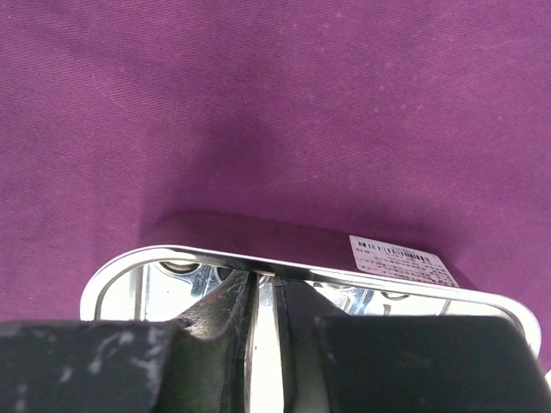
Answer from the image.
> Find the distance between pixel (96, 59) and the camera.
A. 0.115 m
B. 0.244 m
A
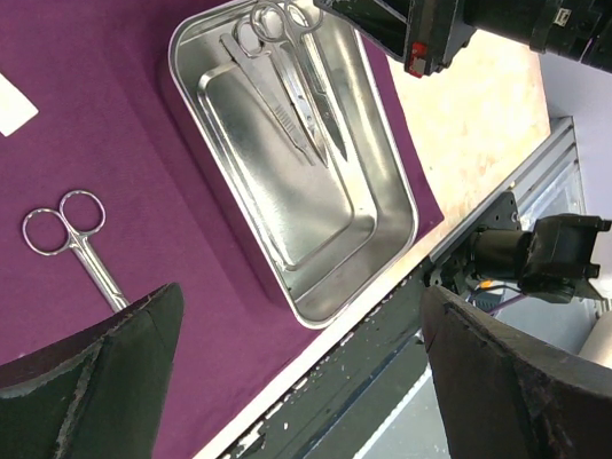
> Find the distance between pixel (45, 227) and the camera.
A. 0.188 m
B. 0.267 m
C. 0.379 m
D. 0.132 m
B
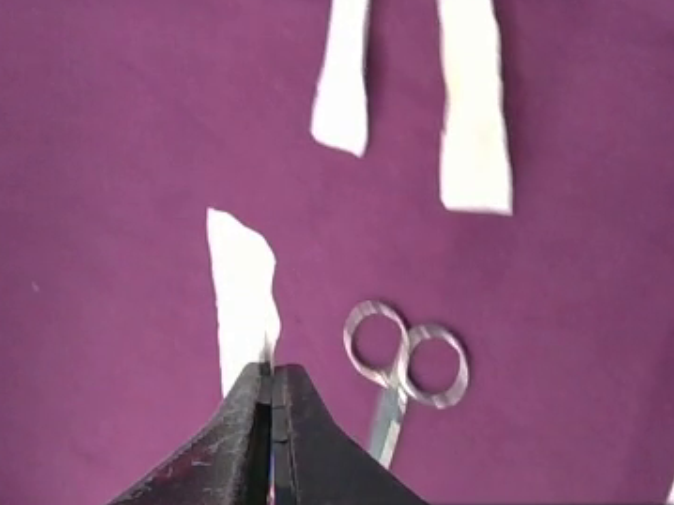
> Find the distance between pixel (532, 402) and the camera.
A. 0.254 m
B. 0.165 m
A
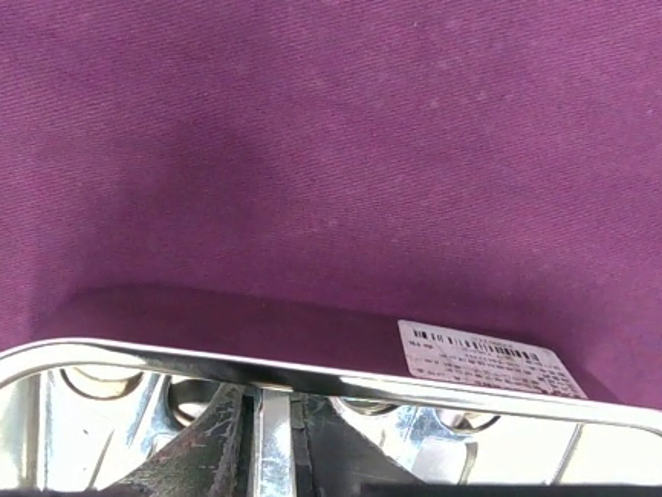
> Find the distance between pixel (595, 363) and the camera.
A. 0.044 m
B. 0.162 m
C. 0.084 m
B
